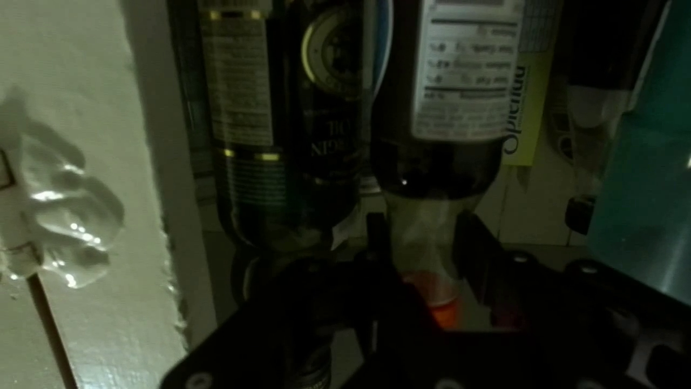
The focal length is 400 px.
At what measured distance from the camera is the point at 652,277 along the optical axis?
0.16m

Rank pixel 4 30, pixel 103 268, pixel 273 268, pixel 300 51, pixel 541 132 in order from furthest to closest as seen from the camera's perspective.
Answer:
pixel 541 132 → pixel 273 268 → pixel 300 51 → pixel 103 268 → pixel 4 30

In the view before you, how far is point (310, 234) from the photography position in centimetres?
17.0

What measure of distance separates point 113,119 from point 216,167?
62 mm

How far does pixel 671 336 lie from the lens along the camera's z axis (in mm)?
95

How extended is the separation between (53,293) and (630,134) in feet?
0.74

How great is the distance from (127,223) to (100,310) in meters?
0.04

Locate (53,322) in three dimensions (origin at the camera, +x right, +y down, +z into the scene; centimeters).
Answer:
(-9.8, 4.2, 13.1)

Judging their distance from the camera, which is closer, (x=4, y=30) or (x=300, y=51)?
(x=4, y=30)

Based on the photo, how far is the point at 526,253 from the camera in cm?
13.1

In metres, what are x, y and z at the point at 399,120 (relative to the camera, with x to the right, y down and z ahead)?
(0.016, -0.025, 0.128)

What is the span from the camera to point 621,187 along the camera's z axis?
0.17 meters

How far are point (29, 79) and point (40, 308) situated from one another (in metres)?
0.07

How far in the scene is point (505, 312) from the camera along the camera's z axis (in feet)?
0.36

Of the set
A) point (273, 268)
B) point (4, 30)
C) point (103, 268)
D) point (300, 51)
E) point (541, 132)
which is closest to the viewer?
point (4, 30)

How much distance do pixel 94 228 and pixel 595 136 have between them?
0.32 meters

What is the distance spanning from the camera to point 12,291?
12.4 cm

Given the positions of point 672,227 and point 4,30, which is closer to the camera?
point 4,30

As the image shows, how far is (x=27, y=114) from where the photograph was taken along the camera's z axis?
102 mm

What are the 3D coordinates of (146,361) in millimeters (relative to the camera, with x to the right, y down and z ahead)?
(-69, 56, 134)

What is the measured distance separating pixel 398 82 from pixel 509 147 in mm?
250

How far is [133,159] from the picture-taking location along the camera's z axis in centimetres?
10.6

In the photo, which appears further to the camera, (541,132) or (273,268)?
(541,132)
